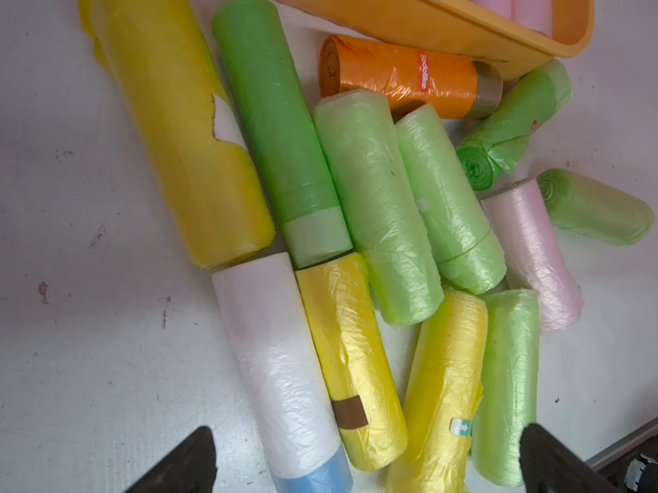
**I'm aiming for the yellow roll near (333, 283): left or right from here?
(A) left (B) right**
(A)

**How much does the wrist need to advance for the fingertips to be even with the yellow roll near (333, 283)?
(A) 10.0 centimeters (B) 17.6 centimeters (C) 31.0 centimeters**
(A)

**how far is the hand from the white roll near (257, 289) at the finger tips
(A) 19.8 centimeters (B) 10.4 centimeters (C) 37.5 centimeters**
(B)

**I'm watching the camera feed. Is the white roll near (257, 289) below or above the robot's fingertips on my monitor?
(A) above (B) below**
(A)

